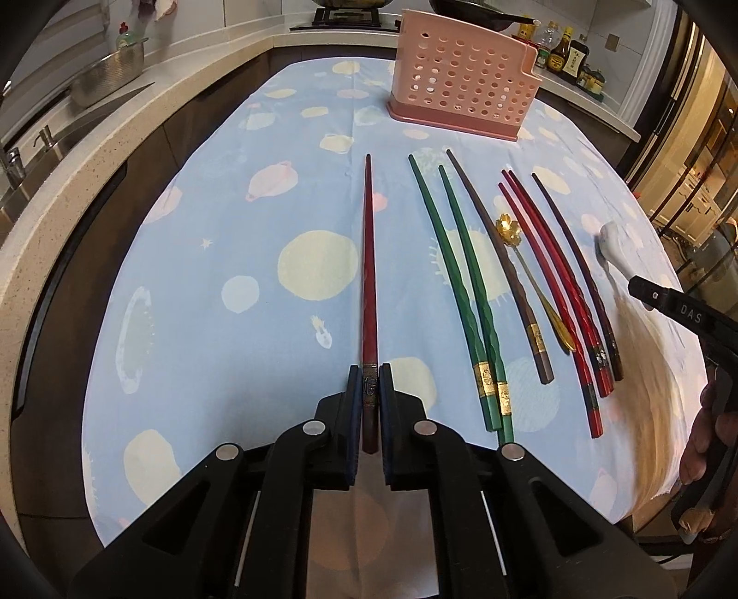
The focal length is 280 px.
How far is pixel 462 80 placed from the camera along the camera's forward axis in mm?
238

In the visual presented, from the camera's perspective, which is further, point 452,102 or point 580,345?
point 452,102

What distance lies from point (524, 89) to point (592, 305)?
27.2 centimetres

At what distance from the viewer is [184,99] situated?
274 mm

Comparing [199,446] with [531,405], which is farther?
[531,405]

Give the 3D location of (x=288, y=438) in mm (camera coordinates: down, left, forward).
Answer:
(37, 22, 68)

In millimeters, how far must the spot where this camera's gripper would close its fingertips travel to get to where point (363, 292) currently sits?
53

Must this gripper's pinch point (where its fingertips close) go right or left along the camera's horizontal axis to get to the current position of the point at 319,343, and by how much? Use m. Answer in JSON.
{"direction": "left", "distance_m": 0.027}

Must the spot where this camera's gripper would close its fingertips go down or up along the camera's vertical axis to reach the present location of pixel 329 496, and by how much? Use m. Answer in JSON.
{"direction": "down", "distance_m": 0.058}

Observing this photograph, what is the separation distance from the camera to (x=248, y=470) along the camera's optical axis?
6.0cm

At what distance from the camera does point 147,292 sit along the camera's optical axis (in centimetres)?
15.2

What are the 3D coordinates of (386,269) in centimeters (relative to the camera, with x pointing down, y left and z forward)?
(-1.8, -1.1, 17.7)

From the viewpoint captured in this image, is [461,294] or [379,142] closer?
[461,294]

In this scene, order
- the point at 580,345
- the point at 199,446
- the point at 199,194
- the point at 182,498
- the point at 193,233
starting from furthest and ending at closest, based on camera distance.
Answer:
the point at 199,194 > the point at 193,233 > the point at 580,345 > the point at 199,446 > the point at 182,498

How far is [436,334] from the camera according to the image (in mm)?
158

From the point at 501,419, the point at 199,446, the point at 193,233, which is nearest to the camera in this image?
the point at 199,446

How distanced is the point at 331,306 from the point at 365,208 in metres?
0.084

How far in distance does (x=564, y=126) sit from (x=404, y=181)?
508mm

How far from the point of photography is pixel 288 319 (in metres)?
0.153

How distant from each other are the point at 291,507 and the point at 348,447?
2.7cm

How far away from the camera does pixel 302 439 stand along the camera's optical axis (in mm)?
68

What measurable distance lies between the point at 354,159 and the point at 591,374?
26.4 cm

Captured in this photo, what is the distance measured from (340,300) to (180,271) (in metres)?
0.114

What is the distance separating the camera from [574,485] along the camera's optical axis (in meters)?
0.112

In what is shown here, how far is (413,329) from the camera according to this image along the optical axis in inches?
6.23

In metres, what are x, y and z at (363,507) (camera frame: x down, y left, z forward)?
(0.099, 0.003, 0.108)

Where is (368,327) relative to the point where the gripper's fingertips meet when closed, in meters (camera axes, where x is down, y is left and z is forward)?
(-0.019, 0.000, 0.022)
